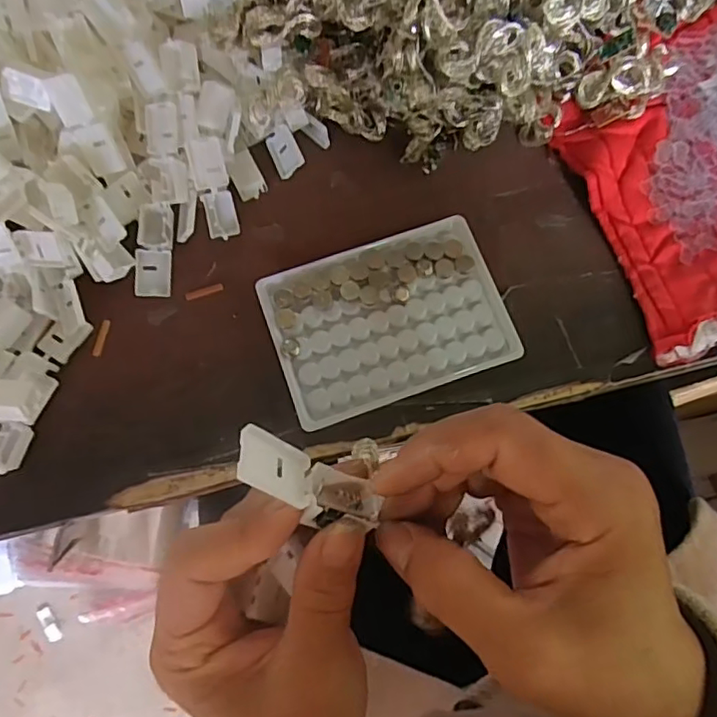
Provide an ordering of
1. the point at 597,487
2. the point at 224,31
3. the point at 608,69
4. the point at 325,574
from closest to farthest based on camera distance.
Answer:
the point at 597,487, the point at 325,574, the point at 224,31, the point at 608,69

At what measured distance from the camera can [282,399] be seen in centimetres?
32.2

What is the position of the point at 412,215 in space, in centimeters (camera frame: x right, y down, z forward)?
(3.3, -8.8, 35.8)

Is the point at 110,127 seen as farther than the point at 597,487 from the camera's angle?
Yes

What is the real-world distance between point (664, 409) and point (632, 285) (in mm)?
153

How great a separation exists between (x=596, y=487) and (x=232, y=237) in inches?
10.05

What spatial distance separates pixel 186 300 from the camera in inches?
13.51

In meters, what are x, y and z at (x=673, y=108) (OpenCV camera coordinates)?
(0.199, -0.158, 0.368)

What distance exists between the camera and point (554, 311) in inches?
13.32

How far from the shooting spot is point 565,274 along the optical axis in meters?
0.344

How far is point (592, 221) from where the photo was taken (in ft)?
1.155

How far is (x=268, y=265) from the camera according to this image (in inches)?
13.75

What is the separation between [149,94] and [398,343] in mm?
203

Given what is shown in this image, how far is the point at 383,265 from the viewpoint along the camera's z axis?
0.339 m

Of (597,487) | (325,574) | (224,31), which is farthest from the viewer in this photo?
(224,31)

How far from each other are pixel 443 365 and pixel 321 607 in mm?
169

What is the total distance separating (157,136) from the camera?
338 millimetres

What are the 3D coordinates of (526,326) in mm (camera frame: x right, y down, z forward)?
(97, -18, 335)

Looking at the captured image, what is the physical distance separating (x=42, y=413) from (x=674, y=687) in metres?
0.312

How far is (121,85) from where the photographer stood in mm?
330

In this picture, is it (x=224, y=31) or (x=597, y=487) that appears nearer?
(x=597, y=487)

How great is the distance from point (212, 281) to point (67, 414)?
0.110 m
